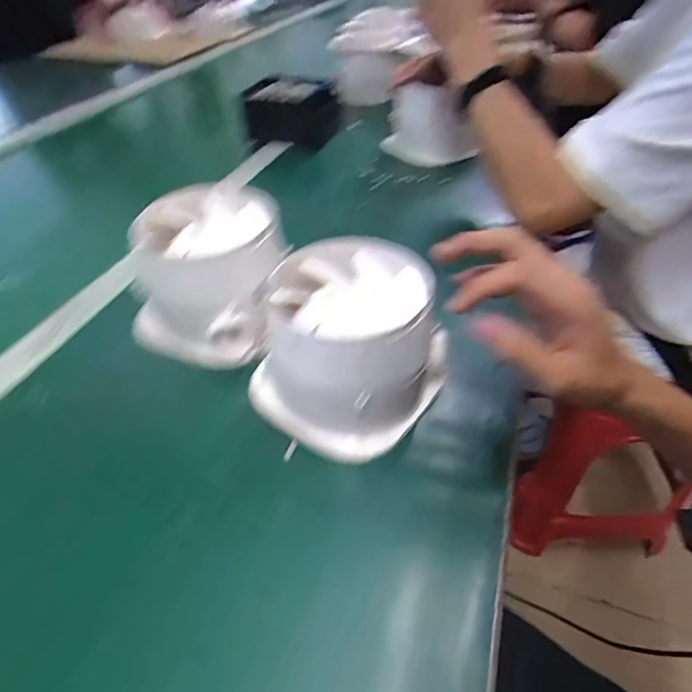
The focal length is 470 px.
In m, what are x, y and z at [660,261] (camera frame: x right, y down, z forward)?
(0.369, -0.100, 0.550)

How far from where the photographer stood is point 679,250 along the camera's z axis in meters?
0.535

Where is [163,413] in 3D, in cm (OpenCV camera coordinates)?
(-15.7, 5.8, 40.7)

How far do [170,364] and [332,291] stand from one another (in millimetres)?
172

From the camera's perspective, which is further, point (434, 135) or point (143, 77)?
point (143, 77)

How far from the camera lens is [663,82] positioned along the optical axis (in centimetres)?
42.2

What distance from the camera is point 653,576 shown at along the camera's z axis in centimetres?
91.3

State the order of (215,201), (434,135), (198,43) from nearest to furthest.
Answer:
(215,201), (434,135), (198,43)

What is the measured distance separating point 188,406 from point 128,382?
0.054 meters

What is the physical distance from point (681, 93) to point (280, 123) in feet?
1.691

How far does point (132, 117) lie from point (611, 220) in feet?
5.595

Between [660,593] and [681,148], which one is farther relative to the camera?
[660,593]

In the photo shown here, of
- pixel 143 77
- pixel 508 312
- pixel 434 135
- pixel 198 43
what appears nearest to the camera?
pixel 508 312

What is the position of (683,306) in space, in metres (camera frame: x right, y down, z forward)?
(0.430, -0.051, 0.598)

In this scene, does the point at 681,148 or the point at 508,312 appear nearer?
the point at 508,312

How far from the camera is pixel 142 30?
1.378m

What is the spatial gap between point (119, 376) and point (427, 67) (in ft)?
1.743

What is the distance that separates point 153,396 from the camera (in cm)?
41.0

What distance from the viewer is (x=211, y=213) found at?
42.9cm

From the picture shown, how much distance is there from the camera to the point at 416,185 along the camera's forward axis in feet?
2.072

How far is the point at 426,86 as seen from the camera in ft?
2.110

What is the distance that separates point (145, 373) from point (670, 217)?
0.548 metres

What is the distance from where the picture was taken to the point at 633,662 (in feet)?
3.074
